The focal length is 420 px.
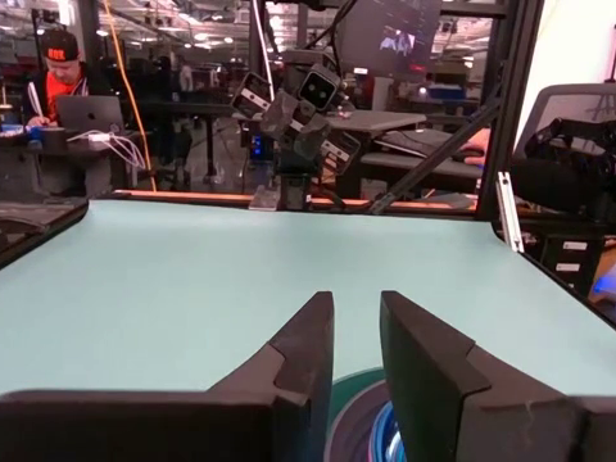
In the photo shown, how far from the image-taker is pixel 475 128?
74.4cm

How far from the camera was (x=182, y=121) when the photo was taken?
11.205 ft

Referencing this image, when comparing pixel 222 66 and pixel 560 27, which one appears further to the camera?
pixel 222 66

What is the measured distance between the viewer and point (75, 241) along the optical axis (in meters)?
0.598

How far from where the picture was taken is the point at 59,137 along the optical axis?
191.6 centimetres

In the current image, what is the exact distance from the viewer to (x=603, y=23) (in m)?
2.826

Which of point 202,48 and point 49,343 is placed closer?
point 49,343

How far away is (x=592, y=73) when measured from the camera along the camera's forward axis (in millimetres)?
2959

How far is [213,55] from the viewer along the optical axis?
137.30 inches

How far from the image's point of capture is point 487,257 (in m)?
0.623

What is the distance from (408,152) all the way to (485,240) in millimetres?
423

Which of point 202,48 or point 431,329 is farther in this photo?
point 202,48

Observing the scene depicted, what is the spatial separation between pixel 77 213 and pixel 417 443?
736 mm

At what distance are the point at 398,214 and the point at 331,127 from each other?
300mm

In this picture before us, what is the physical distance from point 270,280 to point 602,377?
355 mm

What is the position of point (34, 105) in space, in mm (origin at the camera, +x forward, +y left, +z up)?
(2307, 1513, 691)

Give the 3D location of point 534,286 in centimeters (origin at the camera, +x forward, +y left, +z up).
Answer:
(53.7, -29.8, -7.3)
